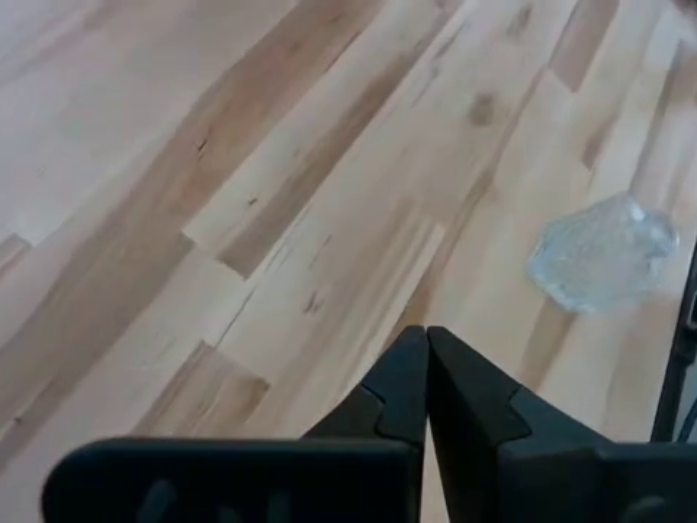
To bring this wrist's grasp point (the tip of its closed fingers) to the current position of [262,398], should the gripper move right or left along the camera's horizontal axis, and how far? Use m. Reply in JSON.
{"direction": "left", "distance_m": 0.065}

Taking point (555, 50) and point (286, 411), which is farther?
point (555, 50)

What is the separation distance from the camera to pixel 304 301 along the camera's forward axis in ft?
0.906

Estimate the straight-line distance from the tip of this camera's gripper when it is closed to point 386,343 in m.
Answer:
0.182

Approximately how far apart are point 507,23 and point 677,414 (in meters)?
0.362

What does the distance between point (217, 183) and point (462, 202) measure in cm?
16.9

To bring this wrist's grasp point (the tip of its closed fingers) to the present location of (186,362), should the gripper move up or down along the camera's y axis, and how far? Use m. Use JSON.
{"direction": "down", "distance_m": 0.031}

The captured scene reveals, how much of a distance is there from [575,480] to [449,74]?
0.371 m

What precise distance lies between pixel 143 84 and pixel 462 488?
0.913ft

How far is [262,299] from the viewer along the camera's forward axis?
26.8cm

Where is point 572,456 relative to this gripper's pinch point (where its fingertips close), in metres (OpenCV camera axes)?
(0.001, -0.003, -0.068)

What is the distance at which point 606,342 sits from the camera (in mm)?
353

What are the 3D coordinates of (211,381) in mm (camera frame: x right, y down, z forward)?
(-70, 62, 248)

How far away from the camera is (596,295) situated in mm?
335

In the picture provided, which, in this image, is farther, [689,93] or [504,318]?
[689,93]

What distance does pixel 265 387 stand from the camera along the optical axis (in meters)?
0.256

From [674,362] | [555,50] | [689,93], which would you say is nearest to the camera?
[674,362]

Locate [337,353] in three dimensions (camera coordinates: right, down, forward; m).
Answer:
(-0.006, 0.054, 0.275)

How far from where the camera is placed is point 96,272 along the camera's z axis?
243mm

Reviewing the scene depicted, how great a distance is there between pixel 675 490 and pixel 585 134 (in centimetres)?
44.1

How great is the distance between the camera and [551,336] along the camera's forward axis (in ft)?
1.097

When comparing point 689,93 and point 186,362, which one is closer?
point 186,362

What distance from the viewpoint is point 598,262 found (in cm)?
31.4

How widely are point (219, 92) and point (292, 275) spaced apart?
12.0 centimetres

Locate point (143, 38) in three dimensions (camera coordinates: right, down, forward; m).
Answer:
(-0.119, -0.130, 0.283)

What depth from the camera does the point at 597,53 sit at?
0.447 m

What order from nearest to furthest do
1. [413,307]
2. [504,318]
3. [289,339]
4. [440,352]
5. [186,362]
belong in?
[440,352] → [186,362] → [289,339] → [413,307] → [504,318]
